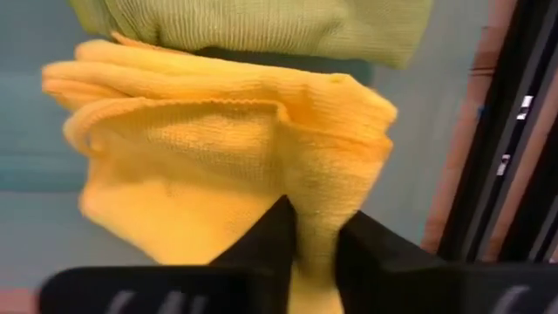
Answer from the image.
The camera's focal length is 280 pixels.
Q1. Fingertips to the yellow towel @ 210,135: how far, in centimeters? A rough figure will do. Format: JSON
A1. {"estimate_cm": 5}

